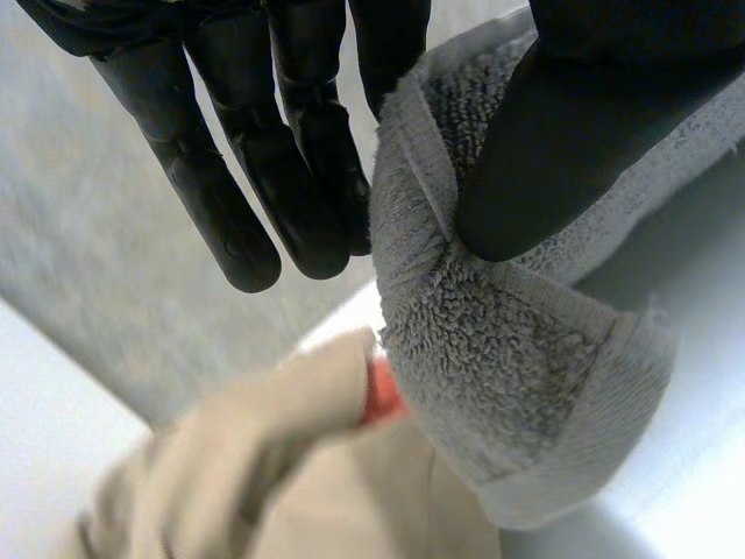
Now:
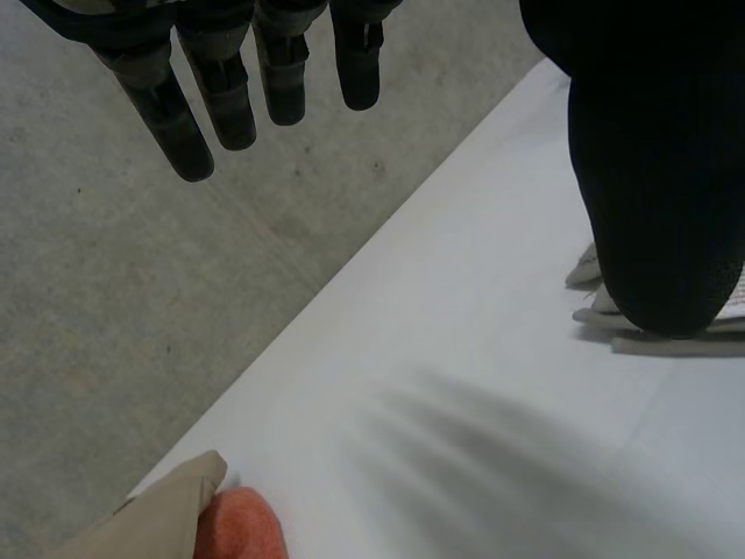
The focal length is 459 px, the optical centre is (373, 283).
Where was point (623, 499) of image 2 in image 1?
out of view
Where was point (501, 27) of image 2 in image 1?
out of view
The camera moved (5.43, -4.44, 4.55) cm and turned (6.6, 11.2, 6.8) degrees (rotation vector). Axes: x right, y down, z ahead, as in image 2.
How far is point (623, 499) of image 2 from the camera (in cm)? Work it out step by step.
In image 1: out of view, so can't triangulate
Estimated depth: about 19.0 cm
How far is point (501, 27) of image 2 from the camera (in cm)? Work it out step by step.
In image 1: out of view, so can't triangulate
Estimated depth: about 85.4 cm
